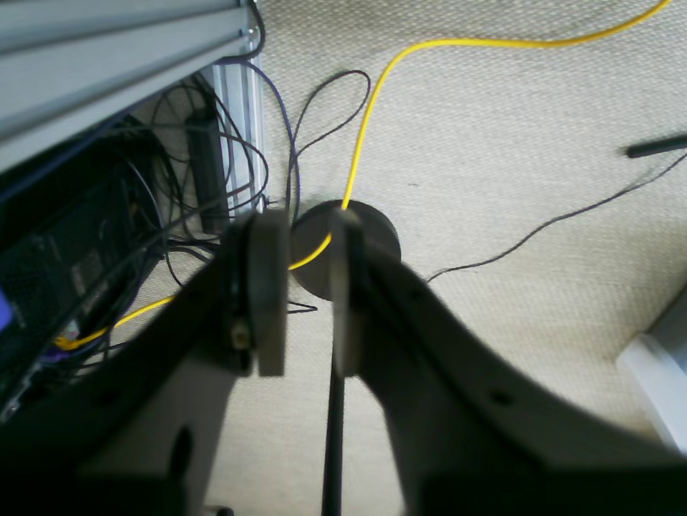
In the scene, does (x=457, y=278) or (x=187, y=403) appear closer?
(x=187, y=403)

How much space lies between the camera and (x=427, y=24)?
542mm

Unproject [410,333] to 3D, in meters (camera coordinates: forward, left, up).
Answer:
(0.074, -0.012, -0.014)

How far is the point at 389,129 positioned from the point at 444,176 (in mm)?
121

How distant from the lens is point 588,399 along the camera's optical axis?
0.96 m

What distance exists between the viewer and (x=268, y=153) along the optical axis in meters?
0.64

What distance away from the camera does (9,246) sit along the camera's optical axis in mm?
388

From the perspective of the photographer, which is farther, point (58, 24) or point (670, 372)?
point (670, 372)

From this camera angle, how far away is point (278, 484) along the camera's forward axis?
1258mm

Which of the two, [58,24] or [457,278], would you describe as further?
[457,278]

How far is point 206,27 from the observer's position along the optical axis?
35.7 cm

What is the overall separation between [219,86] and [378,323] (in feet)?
1.85

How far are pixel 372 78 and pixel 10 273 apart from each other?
52.5 cm

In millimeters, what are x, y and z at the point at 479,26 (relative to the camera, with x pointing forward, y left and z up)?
(544, -180, 310)

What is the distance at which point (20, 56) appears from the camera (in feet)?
0.52

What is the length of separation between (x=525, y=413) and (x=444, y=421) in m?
0.01

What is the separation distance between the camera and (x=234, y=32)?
0.44 metres
